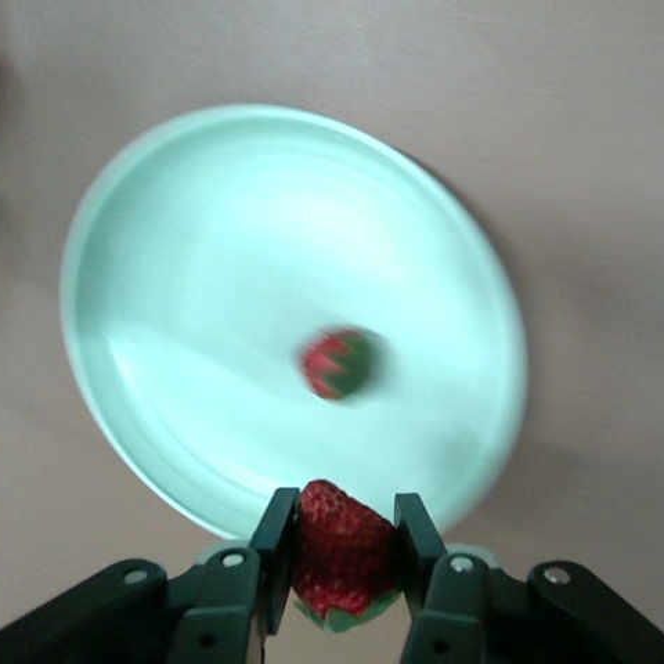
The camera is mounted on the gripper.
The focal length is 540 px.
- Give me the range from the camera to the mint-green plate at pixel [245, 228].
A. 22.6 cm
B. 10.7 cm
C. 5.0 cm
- A. 22.6 cm
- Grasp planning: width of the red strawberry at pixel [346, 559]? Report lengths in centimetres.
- 2.7 cm
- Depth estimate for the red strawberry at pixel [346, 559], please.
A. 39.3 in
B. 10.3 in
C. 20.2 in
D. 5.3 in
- D. 5.3 in
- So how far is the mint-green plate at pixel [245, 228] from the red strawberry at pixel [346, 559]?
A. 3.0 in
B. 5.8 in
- B. 5.8 in
